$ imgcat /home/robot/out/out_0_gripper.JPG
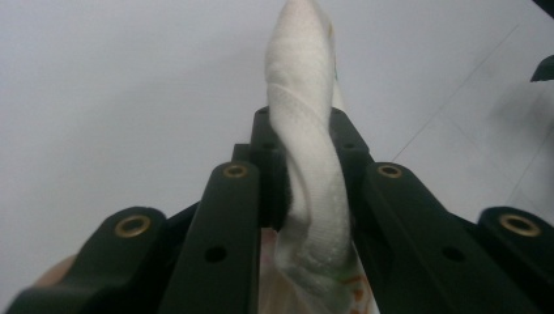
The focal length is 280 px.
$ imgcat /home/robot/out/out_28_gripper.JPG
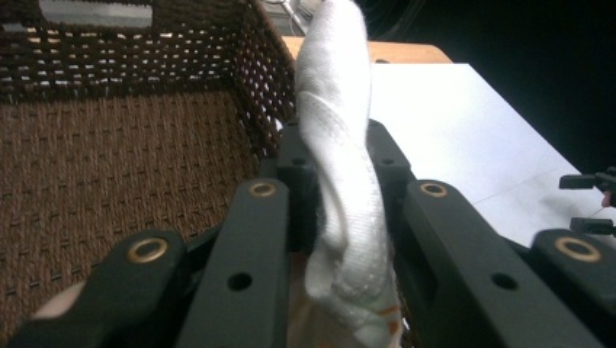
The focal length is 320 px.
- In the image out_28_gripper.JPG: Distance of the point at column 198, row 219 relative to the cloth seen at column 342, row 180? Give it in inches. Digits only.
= 8.5
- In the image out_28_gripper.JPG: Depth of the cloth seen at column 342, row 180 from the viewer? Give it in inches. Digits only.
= 3.3
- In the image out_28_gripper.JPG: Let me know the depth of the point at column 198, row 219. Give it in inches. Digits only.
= 10.6
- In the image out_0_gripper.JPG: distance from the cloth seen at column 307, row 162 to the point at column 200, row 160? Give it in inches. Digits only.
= 4.6
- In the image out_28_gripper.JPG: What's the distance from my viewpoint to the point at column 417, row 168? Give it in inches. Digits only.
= 16.7
